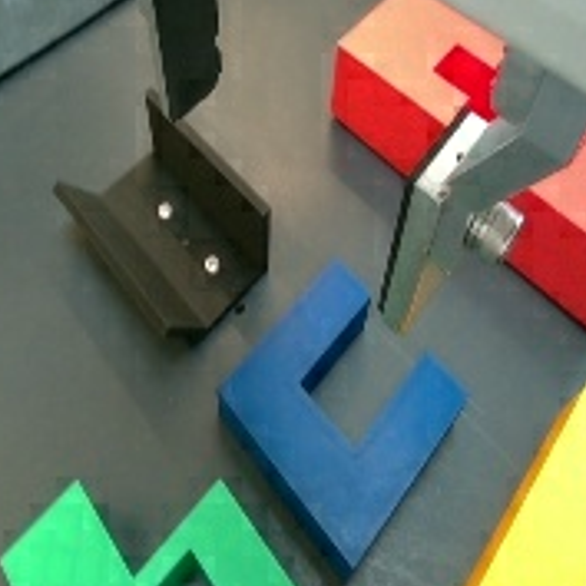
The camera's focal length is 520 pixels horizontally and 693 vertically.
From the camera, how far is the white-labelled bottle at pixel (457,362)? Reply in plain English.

No white-labelled bottle in view, so I can't say.

Give the pixel coordinates of a black fixture.

(160,240)

